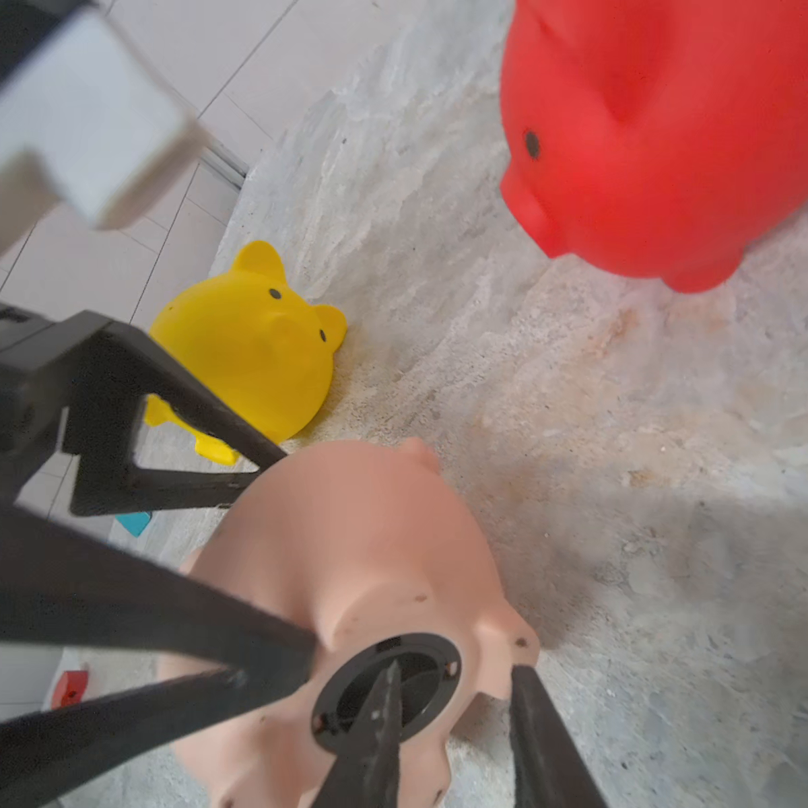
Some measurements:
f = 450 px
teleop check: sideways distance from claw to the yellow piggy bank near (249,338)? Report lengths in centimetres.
left 12
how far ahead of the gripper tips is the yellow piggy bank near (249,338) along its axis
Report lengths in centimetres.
19
